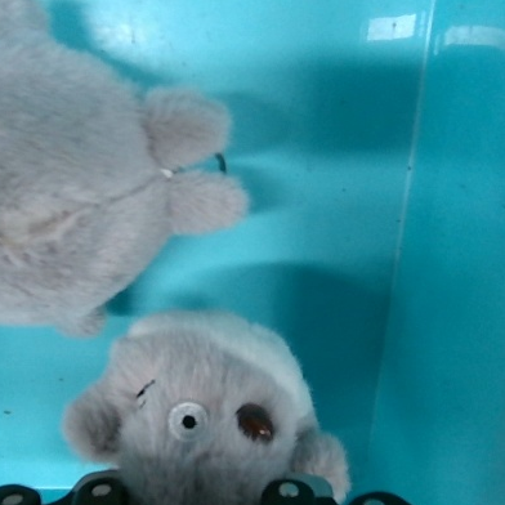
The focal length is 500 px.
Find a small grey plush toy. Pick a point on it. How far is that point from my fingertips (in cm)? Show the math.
Where the fingertips would meet: pixel (213, 470), depth ≈ 16.4 cm
Small grey plush toy: pixel (199, 410), depth ≈ 12.0 cm
Forward = object depth − fingertip depth = 12.0 − 16.4 = -4.4 cm
Right of the fingertips ≈ -0.1 cm
Down from the fingertips ≈ -3.1 cm
Distance = √(forward² + right² + down²) = √((-4.4)² + (-0.1)² + (-3.1)²) = 5.4 cm
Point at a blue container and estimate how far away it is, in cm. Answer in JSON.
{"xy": [442, 150], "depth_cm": 17.3}
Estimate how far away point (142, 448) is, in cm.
11.7
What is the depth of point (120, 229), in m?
0.14
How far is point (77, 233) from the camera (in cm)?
13.5
